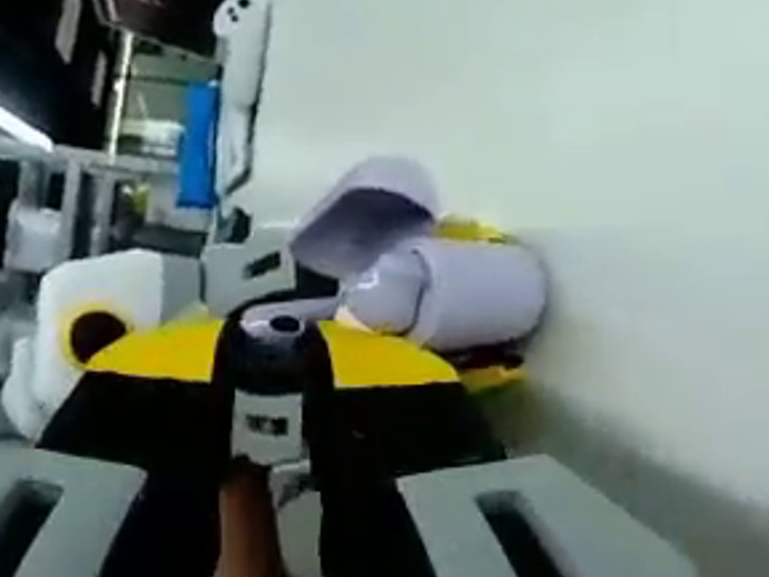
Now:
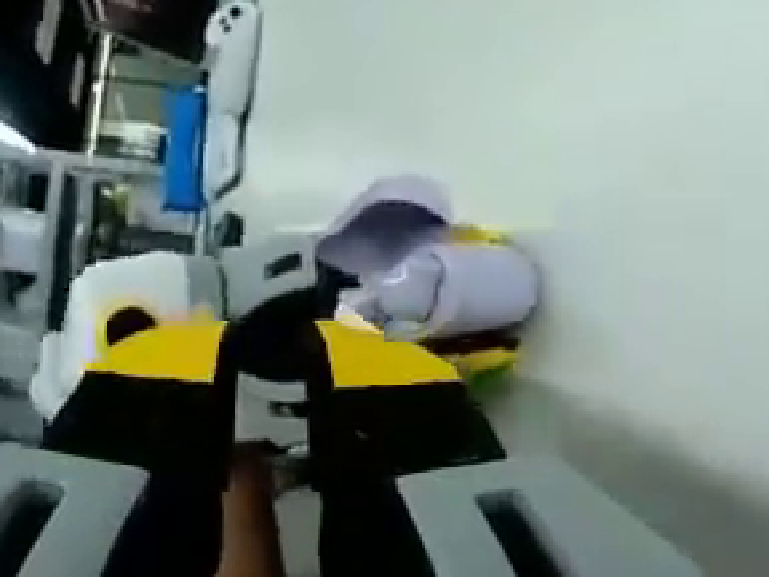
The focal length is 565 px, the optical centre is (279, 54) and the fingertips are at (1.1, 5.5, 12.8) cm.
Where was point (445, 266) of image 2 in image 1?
[429, 266]
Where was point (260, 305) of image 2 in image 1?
[241, 307]
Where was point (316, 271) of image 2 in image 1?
[295, 270]
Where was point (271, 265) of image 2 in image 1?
[251, 265]
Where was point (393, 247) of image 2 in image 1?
[372, 243]
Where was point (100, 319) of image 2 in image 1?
[65, 321]
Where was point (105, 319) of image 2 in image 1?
[70, 321]
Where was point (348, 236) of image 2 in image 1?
[323, 230]
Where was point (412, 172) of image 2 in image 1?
[393, 154]
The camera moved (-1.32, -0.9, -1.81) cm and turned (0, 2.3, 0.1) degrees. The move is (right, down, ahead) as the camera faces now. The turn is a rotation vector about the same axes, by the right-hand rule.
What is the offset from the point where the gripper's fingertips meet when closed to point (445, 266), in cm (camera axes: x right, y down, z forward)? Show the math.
Match in image 1: (429, 266)
Lens distortion: too large to triangulate
Depth by eye ≈ 12.1 cm
Right of the camera ≈ 3.9 cm
Down from the camera ≈ 4.9 cm
From the fingertips = (right, down, depth) − fingertips = (3.9, 4.9, 12.1) − (1.1, 5.5, 12.8) = (2.8, -0.6, -0.7) cm
Between the fingers? maybe
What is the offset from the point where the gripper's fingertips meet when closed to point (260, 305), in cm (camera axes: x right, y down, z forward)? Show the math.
Match in image 1: (241, 307)
Lens distortion: large, but it has little effect on this depth
Corrected for the turn = (241, 307) rotated by (0, -2.3, -0.1) degrees = (219, 308)
Shift in x = 219 − 260 = -41 px
Pixels from centre = 219 − 279 = -60 px
Depth = (focal length × move right − pixels from centre × move ahead) / shift = (565 × (-1.32) − (-60) × (-1.81)) / (-41) = (-745.8 − 108.6) / (-41) = -854.4 / (-41) = 20.8 cm
Right of the camera ≈ -0.8 cm
Down from the camera ≈ 10.0 cm
From the fingertips = (right, down, depth) − fingertips = (-0.8, 10.0, 20.8) − (1.1, 5.5, 12.8) = (-1.9, 4.5, 8.0) cm
Between the fingers? no
